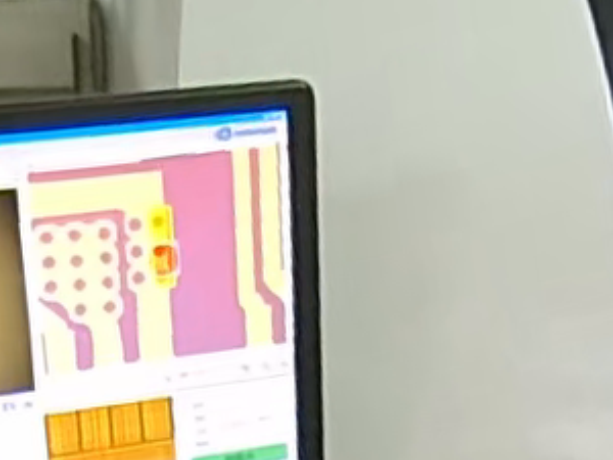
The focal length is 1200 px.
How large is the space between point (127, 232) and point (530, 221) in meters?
0.342

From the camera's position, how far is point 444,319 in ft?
3.068

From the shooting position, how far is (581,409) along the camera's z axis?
2.961 feet

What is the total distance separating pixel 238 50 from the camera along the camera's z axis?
0.984 metres

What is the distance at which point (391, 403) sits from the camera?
0.936m

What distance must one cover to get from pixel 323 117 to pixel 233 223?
0.788 feet

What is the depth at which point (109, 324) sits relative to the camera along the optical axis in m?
0.723

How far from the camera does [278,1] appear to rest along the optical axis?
994 mm

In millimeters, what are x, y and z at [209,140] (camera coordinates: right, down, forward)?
(-59, -54, 728)

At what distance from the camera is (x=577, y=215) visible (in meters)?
0.917

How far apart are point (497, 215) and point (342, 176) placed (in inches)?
4.83

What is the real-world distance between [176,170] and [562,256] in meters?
0.331

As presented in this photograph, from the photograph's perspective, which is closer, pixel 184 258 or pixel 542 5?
pixel 184 258

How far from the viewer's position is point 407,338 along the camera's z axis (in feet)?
3.084

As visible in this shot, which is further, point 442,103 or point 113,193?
point 442,103

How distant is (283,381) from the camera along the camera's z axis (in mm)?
770

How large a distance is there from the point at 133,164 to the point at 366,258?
28.4 cm

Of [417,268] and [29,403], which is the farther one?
[417,268]

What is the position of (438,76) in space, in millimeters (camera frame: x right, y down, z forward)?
(101, -118, 962)

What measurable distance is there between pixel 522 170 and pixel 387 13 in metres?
0.166

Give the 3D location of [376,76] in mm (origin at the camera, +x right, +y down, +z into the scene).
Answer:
(54, -119, 965)
